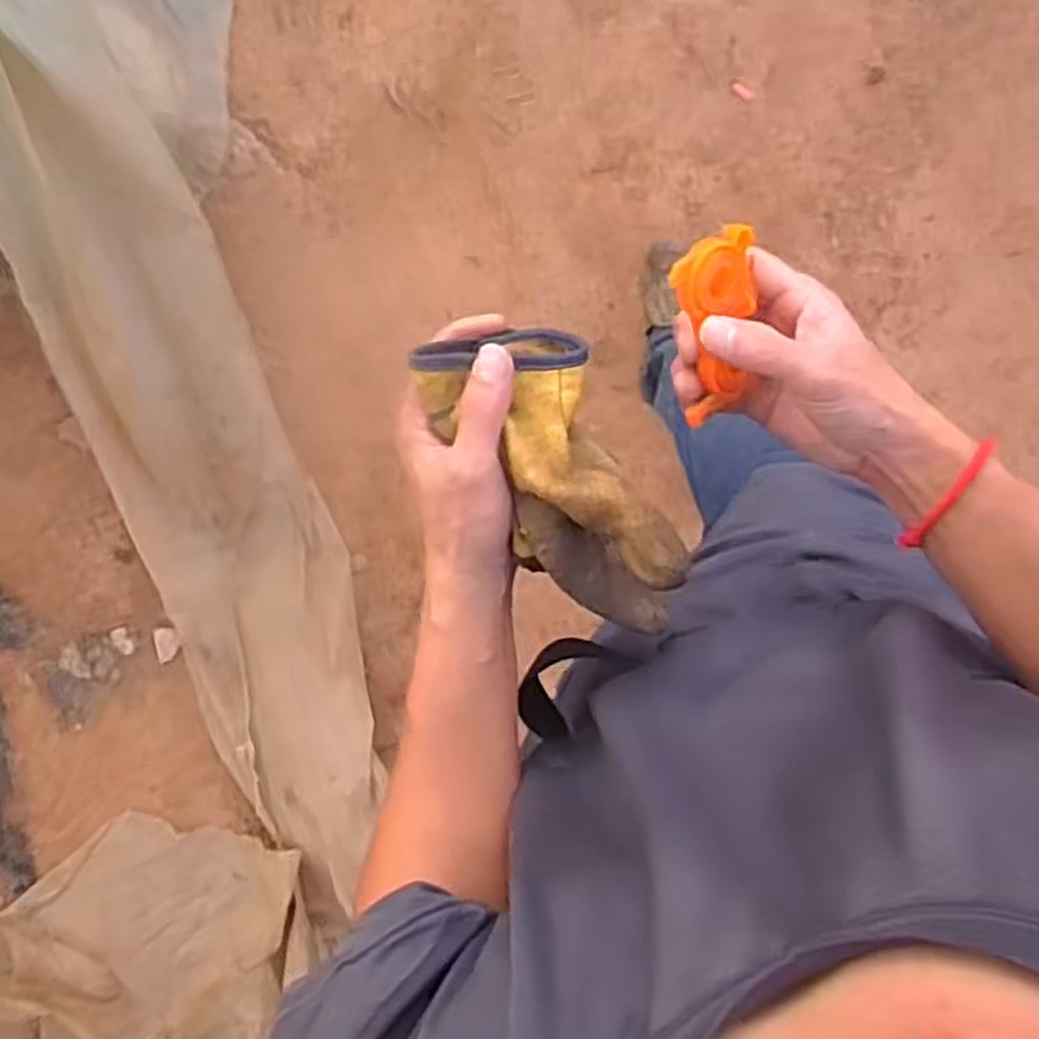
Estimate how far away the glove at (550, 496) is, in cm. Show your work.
Edge pixels: (501, 329), (650, 633)
Real size ≈ 16.2 cm
Apparent size = √((650 − 501)² + (633 − 329)²) = 339 px
Focal length ≈ 920 px
Depth = focal length × real size / apparent size = 920 × 16.2 / 339 = 44.0 cm
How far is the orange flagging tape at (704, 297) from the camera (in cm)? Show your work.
Edge pixels: (711, 235), (719, 411)
Real size ≈ 8.3 cm
Apparent size = √((719 − 711)² + (411 − 235)²) = 176 px
Depth = focal length × real size / apparent size = 920 × 8.3 / 176 = 43.4 cm
